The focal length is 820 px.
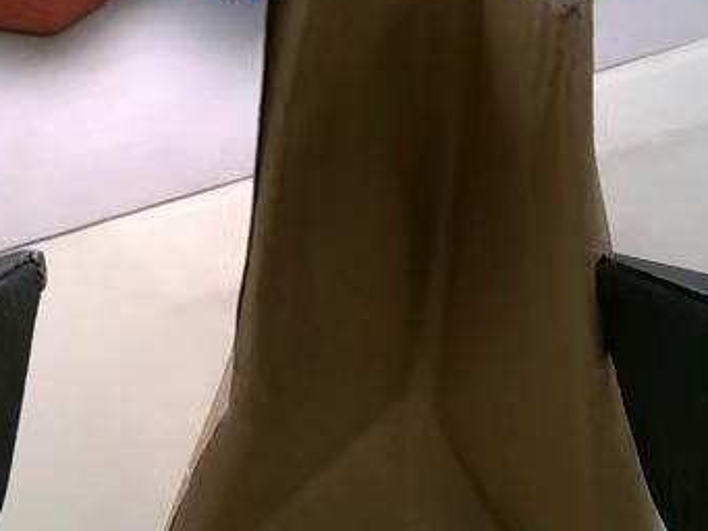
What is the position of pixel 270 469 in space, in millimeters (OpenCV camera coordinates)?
(-14, 33, 131)

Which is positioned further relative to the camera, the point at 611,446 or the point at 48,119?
the point at 48,119

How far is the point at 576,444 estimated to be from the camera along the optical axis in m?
0.112

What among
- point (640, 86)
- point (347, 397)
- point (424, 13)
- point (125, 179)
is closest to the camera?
point (424, 13)

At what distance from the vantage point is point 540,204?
0.353 feet

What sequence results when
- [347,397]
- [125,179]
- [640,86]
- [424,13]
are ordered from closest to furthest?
[424,13]
[347,397]
[125,179]
[640,86]

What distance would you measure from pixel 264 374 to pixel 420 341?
24mm

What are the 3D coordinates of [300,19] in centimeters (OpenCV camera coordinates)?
(-0.7, -3.1, 10.2)

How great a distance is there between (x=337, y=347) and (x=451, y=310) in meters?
0.018

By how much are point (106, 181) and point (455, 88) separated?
21.4 cm

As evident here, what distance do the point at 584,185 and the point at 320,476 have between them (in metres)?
0.061

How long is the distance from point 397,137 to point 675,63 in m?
0.318

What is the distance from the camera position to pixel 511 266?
4.40 inches

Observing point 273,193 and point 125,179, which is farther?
point 125,179

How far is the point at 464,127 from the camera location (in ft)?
0.367

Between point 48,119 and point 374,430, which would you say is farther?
point 48,119

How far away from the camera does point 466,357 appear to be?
0.124 metres

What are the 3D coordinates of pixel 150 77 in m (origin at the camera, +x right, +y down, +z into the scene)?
(-0.093, -0.086, 0.363)

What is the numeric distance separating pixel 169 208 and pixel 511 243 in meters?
0.193

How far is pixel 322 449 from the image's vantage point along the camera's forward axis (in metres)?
0.131

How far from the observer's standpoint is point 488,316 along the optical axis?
11.8 centimetres

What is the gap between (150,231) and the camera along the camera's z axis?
0.897ft

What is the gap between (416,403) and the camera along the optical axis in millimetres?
132
